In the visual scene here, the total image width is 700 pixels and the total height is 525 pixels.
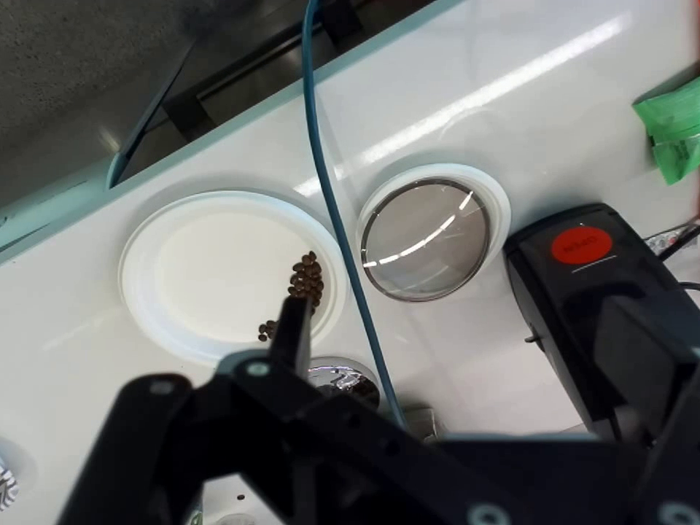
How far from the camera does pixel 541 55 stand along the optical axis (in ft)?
1.44

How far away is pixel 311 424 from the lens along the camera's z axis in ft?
0.29

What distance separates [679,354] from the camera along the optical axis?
0.12 metres

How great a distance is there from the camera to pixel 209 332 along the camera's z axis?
578 mm

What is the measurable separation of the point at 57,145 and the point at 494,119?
3.790ft

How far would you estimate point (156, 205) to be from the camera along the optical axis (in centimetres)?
48.5

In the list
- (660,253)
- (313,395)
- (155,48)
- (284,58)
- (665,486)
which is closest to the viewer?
(665,486)

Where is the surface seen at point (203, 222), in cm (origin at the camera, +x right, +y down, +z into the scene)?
(-13.6, -3.8, 49.6)

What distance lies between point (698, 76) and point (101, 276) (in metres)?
0.57

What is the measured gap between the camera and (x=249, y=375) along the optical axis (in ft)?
0.37

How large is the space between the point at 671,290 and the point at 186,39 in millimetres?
1099

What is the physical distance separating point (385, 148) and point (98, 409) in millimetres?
456

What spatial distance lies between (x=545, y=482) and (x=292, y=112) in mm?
404

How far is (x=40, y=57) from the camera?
1165 mm

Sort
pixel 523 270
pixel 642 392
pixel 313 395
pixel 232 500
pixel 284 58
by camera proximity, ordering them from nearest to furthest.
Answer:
pixel 313 395, pixel 642 392, pixel 523 270, pixel 284 58, pixel 232 500

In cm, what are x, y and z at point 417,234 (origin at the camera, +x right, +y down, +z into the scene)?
(6.6, -2.7, 52.2)

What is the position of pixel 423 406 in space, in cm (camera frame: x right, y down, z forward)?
(9.3, 18.4, 68.2)

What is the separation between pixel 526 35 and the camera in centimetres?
42.9

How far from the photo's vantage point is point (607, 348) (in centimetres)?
15.3

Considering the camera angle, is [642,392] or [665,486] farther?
[642,392]

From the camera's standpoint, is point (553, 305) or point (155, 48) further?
point (155, 48)

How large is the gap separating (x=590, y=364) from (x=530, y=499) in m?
0.35
